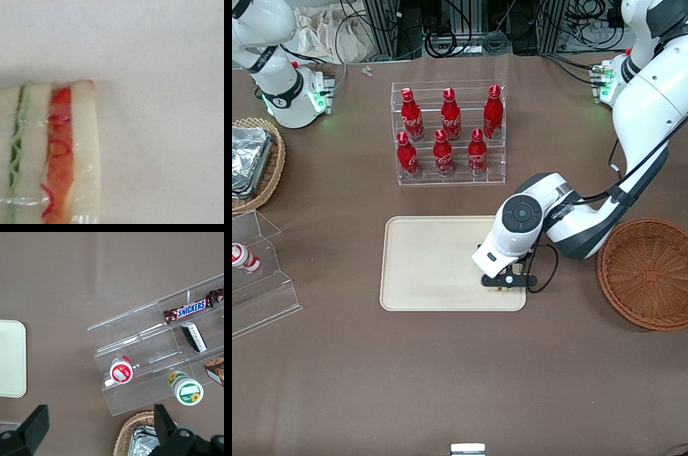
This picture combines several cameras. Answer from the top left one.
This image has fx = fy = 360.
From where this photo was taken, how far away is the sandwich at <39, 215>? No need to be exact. 13 cm
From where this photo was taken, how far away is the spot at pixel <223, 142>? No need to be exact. 20 cm
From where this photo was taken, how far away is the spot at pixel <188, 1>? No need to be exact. 19 cm
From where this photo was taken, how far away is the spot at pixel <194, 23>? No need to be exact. 19 cm
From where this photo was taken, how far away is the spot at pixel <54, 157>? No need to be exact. 14 cm
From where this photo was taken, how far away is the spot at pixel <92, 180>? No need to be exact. 14 cm
